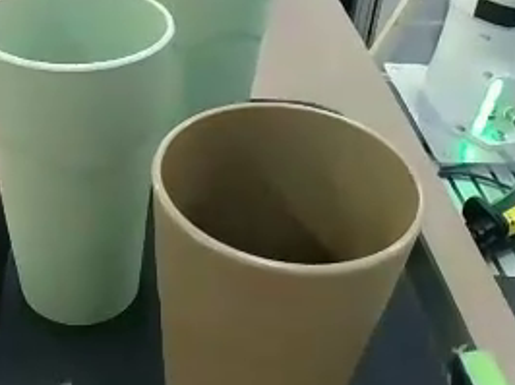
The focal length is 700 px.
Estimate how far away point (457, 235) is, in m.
0.442
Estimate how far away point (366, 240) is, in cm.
24.1
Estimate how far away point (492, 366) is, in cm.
11.6
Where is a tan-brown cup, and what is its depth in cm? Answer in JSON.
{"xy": [287, 204], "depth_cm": 25.5}
